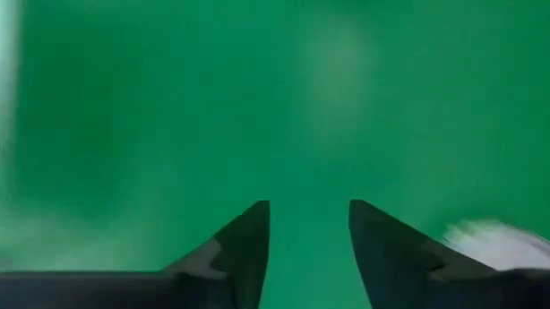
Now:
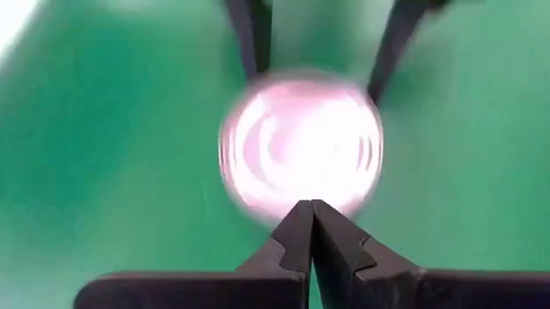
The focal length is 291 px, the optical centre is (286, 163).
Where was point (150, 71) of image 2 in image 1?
[126, 80]
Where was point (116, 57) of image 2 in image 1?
[97, 74]
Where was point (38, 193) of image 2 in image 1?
[87, 189]
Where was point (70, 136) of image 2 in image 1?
[90, 145]
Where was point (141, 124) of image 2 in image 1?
[135, 125]
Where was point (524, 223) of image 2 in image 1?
[414, 141]
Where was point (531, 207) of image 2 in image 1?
[419, 128]
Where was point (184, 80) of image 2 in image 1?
[153, 82]
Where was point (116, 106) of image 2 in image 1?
[112, 115]
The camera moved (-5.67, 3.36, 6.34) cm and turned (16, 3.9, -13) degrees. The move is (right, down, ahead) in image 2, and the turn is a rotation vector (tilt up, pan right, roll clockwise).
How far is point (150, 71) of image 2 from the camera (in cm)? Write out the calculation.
Same point in image 1: (126, 80)
Lens distortion: small
Corrected for the turn = (126, 80) rotated by (-16, -3.9, 13) degrees = (123, 126)
Parallax in y = 126 − 71 = 55 px
Pixels from centre = 126 − 163 = -37 px
Depth = (focal length × move down − pixels from centre × move ahead) ÷ parallax = (291 × 3.36 − (-37) × 6.34) ÷ 55 = (977.76 − (-234.58)) ÷ 55 = 1212.34 ÷ 55 = 22.0 cm
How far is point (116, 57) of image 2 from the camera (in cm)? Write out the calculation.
Same point in image 1: (97, 74)
Lens distortion: small
Corrected for the turn = (97, 74) rotated by (-16, -3.9, 13) degrees = (97, 114)
Parallax in y = 114 − 57 = 57 px
Pixels from centre = 114 − 163 = -49 px
Depth = (focal length × move down − pixels from centre × move ahead) ÷ parallax = (291 × 3.36 − (-49) × 6.34) ÷ 57 = (977.76 − (-310.66)) ÷ 57 = 1288.42 ÷ 57 = 22.6 cm
